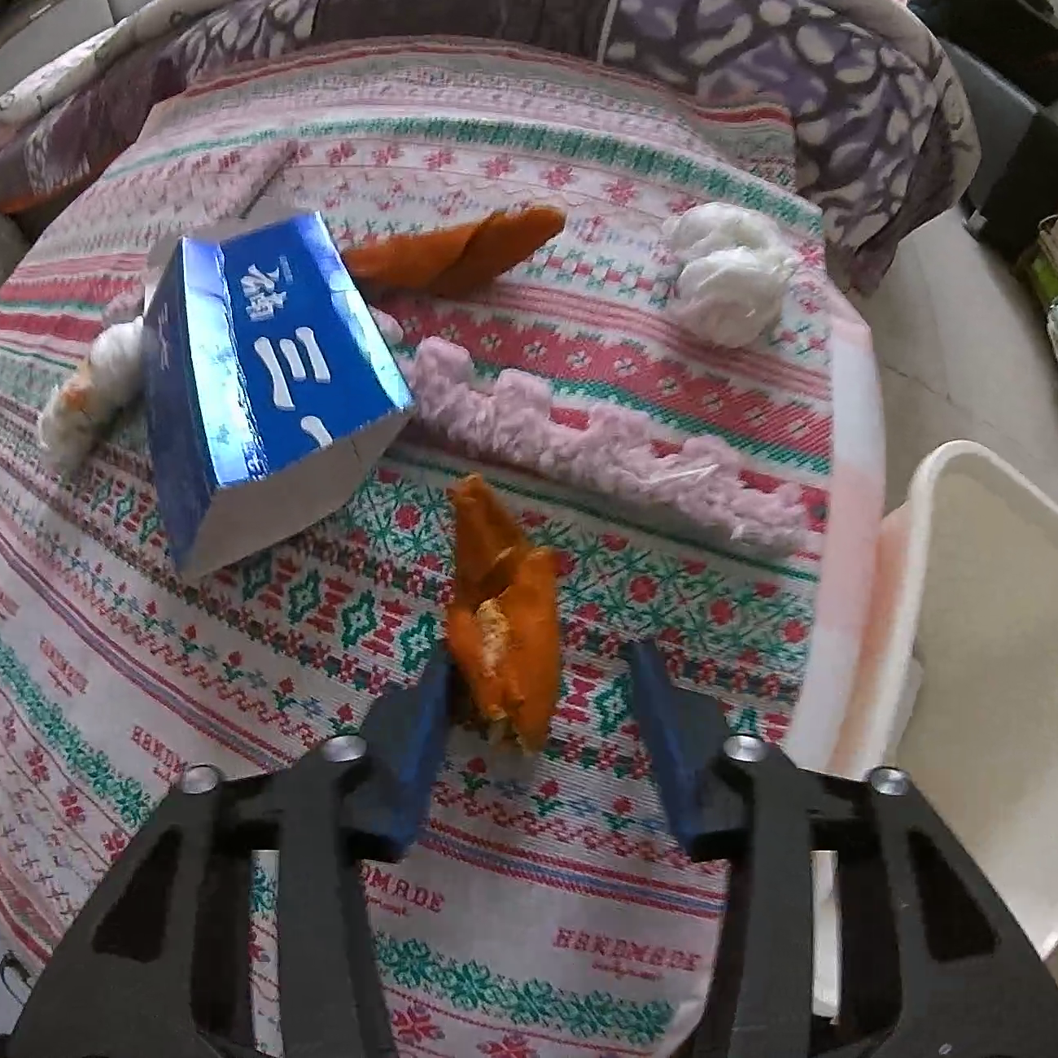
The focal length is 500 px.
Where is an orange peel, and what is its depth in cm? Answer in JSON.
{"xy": [509, 620], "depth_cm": 11.1}
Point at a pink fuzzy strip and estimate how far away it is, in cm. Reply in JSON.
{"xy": [589, 441], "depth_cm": 12.7}
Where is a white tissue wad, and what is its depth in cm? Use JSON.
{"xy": [726, 276], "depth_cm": 12.8}
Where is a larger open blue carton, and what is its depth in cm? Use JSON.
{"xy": [270, 382], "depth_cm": 11.0}
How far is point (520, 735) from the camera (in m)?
0.104
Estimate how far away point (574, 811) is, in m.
0.114
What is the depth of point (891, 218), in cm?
27.4
